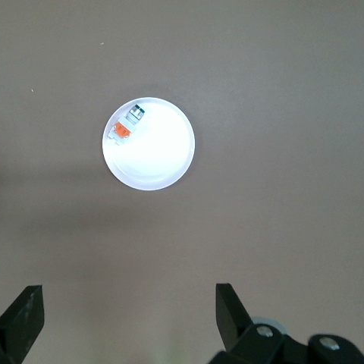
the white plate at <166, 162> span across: 18.4 centimetres
